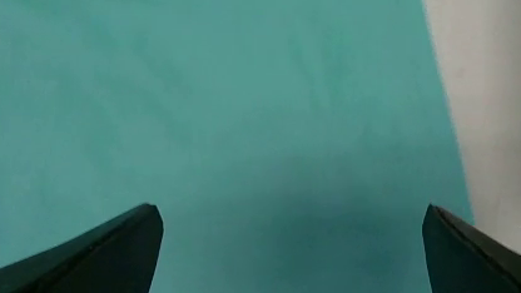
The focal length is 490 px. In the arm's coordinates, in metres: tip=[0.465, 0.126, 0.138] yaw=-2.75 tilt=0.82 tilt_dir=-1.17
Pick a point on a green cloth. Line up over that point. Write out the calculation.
Green cloth: pixel (204, 49)
Spot straight below the gripper: (303, 177)
Gap right in the image ≈ -0.053 m
Gap up in the image ≈ 0.068 m
Image right, in the arm's axes = (cos(yaw), sin(yaw)) = (cos(-2.75), sin(-2.75)) = (-0.924, -0.382)
Image up, in the arm's axes = (-sin(yaw), cos(yaw)) = (0.382, -0.924)
Move = gap right × image right + gap up × image up = -0.053 × (-0.924, -0.382) + 0.068 × (0.382, -0.924) = (0.075, -0.043) m
Target = tip + move = (0.465, 0.126) + (0.075, -0.043) = (0.540, 0.083) m
Distance to move = √(0.075² + (-0.043)²) = 0.086 m
Lined up before the move (within 0.02 m)? 0.086 ≥ 0.02, so no
